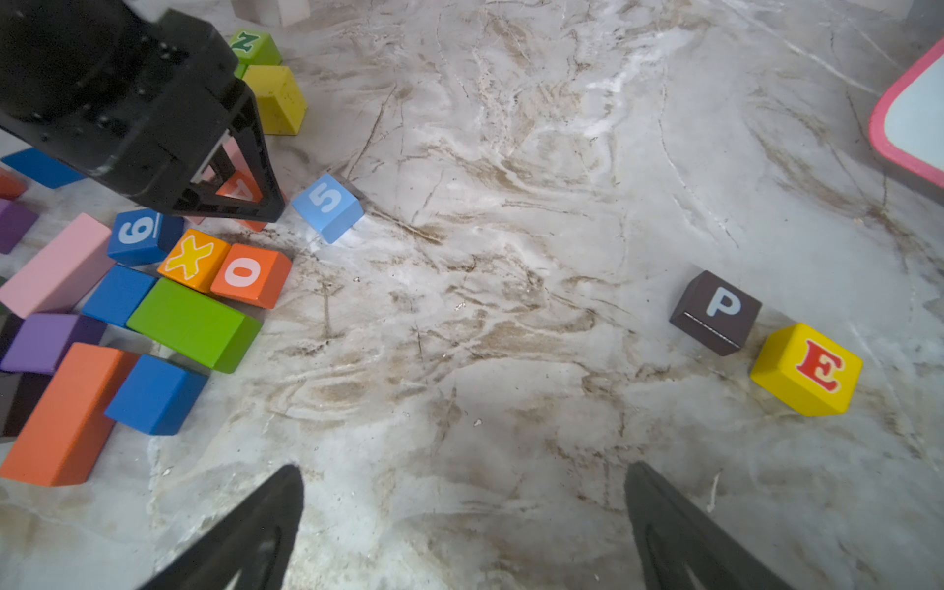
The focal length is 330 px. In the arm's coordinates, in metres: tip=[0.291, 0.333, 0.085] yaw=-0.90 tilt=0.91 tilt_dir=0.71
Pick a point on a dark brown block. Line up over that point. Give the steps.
Dark brown block: at (716, 312)
Where the gripper would land: (474, 475)
Error right in the image ≈ 0.123 m
Error up in the image ≈ 0.070 m
Image right, in the arm's axes = (cos(yaw), sin(yaw)) = (cos(-0.90), sin(-0.90)) = (0.622, -0.783)
Image up, in the arm's axes = (-sin(yaw), cos(yaw)) = (0.783, 0.622)
Move = error right × image right + error up × image up = 0.123 × (0.622, -0.783) + 0.070 × (0.783, 0.622) = (0.131, -0.053) m
New position = tip + move = (0.291, 0.333) + (0.131, -0.053) = (0.422, 0.280) m
Length of the move = √(0.131² + (-0.053)²) = 0.141 m
Lined up before the move (within 0.02 m)? 0.141 ≥ 0.02, so no
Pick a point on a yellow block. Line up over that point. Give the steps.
Yellow block: at (804, 367)
Where the gripper would land: (474, 475)
Error right in the image ≈ 0.152 m
Error up in the image ≈ 0.043 m
Image right, in the arm's axes = (cos(yaw), sin(yaw)) = (cos(-0.90), sin(-0.90)) = (0.622, -0.783)
Image up, in the arm's axes = (-sin(yaw), cos(yaw)) = (0.783, 0.622)
Move = error right × image right + error up × image up = 0.152 × (0.622, -0.783) + 0.043 × (0.783, 0.622) = (0.128, -0.092) m
New position = tip + move = (0.291, 0.333) + (0.128, -0.092) = (0.419, 0.241) m
Length of the move = √(0.128² + (-0.092)²) = 0.158 m
Lined up before the move (within 0.02 m)? 0.158 ≥ 0.02, so no
